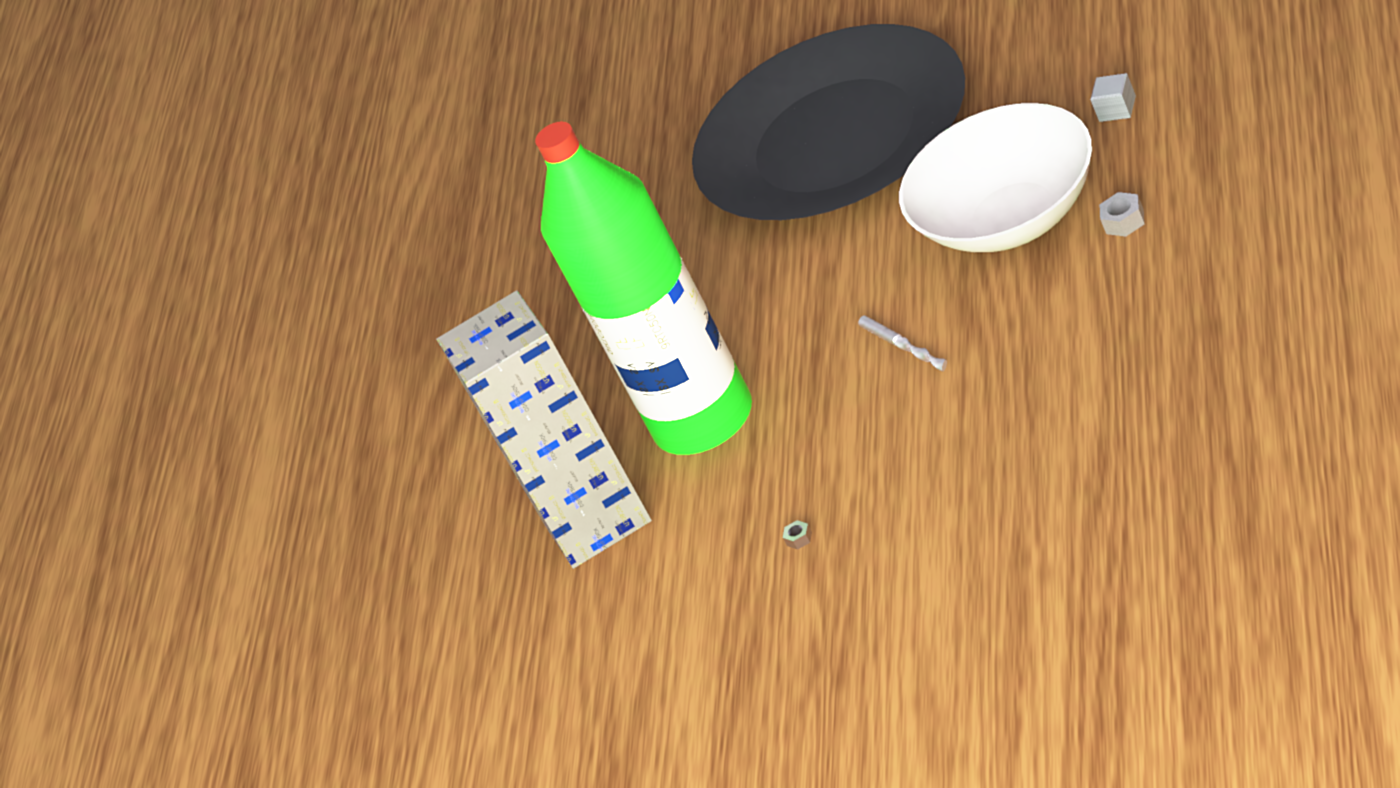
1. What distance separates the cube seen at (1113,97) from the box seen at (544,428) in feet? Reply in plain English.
The box seen at (544,428) lies at a distance from the cube seen at (1113,97) of about 1.9 feet.
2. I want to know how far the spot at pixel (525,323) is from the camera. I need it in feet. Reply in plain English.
Relative to the camera, the spot at pixel (525,323) sits at a depth of 9.3 feet.
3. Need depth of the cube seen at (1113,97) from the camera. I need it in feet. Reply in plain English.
Measured from the camera, the cube seen at (1113,97) is 10.1 feet away.
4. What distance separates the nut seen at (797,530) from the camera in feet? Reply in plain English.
The camera is separated from the nut seen at (797,530) by 9.4 feet.
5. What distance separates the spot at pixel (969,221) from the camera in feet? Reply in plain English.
The spot at pixel (969,221) has a depth from the camera of 10.0 feet.
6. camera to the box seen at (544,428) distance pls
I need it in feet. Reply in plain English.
The camera sees the box seen at (544,428) at a depth of 9.4 feet.
